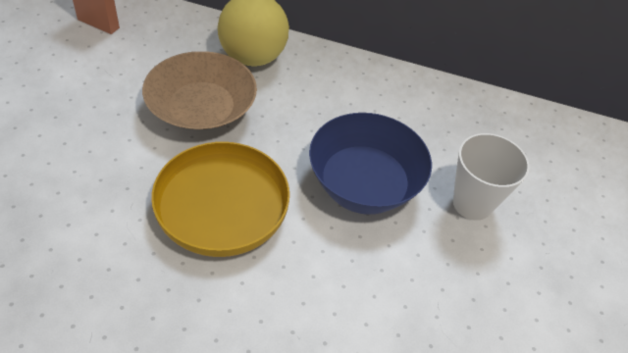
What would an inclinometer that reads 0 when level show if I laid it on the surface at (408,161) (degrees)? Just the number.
62
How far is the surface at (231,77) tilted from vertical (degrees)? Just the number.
45
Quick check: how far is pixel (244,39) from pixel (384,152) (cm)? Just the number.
15.9
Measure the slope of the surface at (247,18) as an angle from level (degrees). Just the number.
36
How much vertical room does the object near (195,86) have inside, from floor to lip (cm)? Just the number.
1.9
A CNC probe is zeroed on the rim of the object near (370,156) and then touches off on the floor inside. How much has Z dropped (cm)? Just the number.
2.8
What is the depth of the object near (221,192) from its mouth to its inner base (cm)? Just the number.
1.5
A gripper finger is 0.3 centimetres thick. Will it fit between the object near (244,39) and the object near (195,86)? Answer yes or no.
yes
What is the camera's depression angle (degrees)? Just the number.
51
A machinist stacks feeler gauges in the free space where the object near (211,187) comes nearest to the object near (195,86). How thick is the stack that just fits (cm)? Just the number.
1.2
